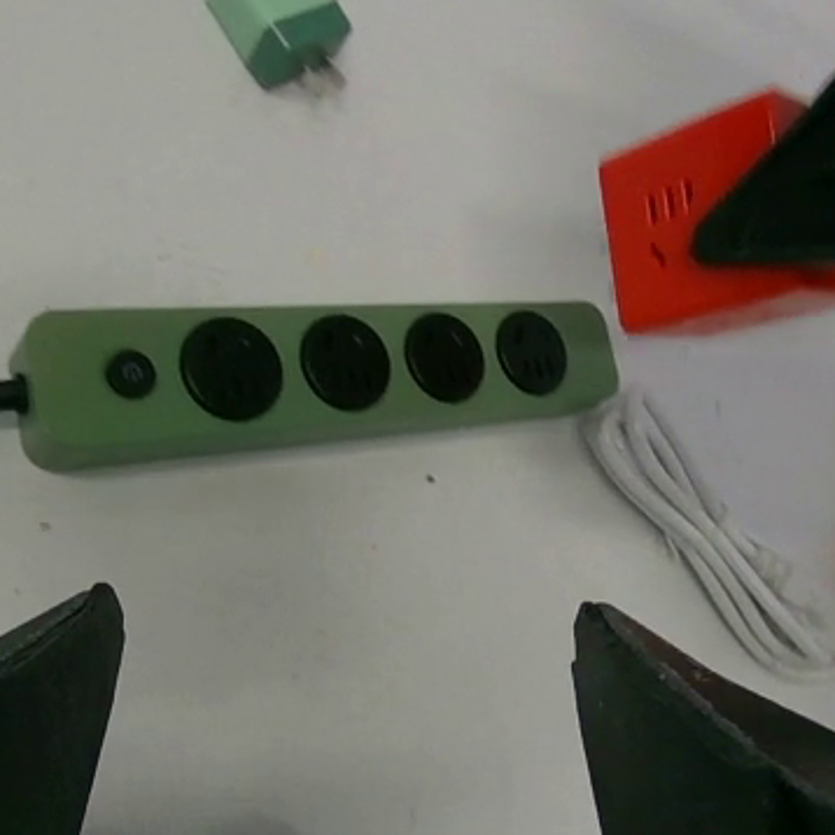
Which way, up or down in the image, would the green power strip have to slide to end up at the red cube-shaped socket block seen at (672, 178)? up
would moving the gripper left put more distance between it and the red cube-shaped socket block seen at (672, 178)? yep
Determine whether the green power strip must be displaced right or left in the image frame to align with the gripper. right
